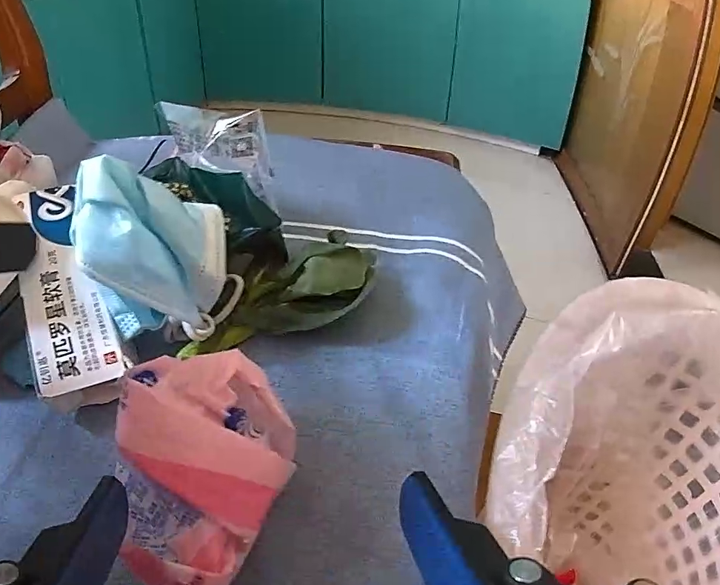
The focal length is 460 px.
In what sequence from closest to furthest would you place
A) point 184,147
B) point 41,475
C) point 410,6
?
point 41,475 → point 184,147 → point 410,6

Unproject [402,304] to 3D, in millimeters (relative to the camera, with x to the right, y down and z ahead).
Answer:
(22, 6, 230)

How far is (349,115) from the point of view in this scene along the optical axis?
153.7 cm

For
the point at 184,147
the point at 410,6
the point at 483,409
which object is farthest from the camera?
the point at 410,6

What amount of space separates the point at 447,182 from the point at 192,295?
215 mm

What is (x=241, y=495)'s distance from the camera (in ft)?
0.353

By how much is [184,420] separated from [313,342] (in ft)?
0.333

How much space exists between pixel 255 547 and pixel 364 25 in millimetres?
1506

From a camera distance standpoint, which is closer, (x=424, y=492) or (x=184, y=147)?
(x=424, y=492)

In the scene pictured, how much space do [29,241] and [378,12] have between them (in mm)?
1447

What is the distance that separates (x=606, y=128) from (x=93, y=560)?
1.455 metres

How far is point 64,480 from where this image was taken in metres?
0.143

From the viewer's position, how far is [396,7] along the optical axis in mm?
1247

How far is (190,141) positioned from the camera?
23.6 centimetres

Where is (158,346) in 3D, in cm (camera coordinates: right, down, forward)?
(-9.2, 2.3, 19.4)

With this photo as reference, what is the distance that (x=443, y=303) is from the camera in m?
0.232

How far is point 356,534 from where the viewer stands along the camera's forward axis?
0.471 feet

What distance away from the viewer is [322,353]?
0.669 feet

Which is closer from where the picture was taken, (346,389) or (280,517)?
(280,517)

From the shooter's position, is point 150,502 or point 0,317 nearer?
point 150,502

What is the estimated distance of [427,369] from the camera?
0.200m

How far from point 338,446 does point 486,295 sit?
127 mm

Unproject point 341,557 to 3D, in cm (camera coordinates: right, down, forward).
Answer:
(-0.3, 9.0, 13.7)
